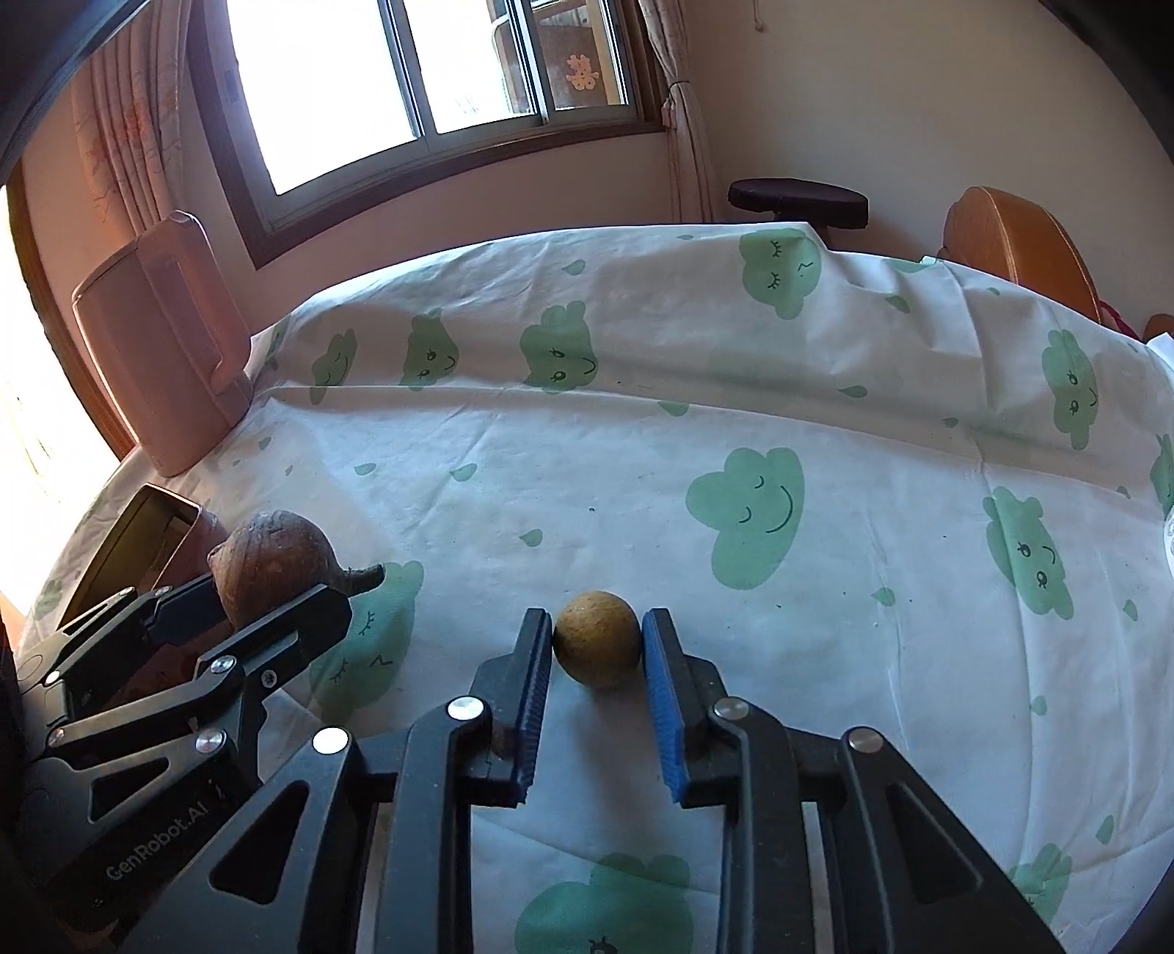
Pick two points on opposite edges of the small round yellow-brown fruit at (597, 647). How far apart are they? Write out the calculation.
Real span ≈ 2.7 cm
Edge pixels: (597, 591), (597, 688)
Span in the image = 688 - 591 = 97 px
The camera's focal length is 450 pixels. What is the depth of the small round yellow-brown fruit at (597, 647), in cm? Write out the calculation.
Depth = focal length * real span / span in the image = 450 * 2.7 / 97 = 12.5 cm
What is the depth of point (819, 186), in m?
1.399
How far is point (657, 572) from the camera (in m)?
0.149
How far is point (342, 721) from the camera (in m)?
0.125
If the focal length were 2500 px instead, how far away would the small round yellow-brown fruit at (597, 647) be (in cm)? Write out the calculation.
Depth = focal length * real span / span in the image = 2500 * 2.7 / 97 = 69.6 cm
